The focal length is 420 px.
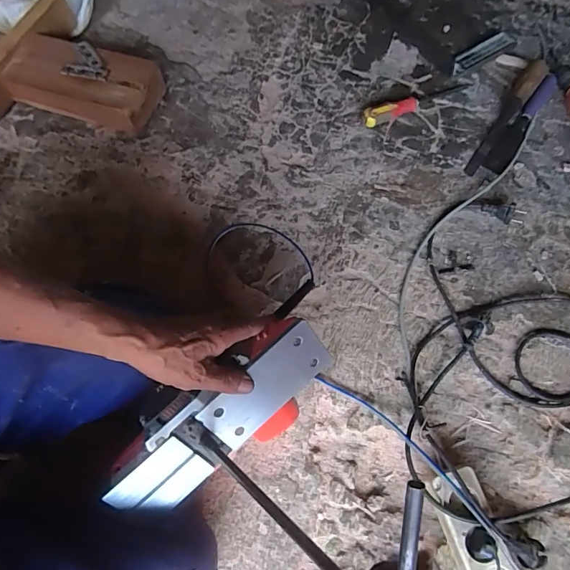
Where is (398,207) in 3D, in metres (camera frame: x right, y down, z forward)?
(0.189, -0.127, 0.693)

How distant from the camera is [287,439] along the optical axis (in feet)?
1.83

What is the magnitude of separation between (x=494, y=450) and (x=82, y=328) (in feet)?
1.71

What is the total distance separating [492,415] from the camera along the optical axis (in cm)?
55.6

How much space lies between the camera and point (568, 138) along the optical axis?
752 mm

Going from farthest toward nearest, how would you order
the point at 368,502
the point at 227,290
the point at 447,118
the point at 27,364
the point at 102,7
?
the point at 102,7
the point at 447,118
the point at 227,290
the point at 368,502
the point at 27,364

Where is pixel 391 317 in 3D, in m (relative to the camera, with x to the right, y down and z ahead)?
(0.162, 0.050, 0.620)

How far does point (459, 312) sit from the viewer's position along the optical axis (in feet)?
2.03

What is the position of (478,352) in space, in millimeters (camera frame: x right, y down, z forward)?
(284, 99, 594)

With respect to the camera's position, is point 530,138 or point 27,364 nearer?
point 27,364

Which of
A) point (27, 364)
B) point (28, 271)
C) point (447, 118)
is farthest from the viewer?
point (447, 118)

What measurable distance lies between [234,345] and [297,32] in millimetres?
719

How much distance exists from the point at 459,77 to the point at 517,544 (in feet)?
2.61

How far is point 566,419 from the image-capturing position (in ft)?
1.79

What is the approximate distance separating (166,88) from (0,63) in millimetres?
271

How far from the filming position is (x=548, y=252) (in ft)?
2.14

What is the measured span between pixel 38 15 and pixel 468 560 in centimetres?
111.7

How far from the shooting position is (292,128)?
2.578 ft

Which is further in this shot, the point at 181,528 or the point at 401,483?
the point at 401,483

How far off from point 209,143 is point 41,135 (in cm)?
29.0

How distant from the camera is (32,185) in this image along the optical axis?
736 millimetres

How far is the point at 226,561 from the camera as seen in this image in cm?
50.7
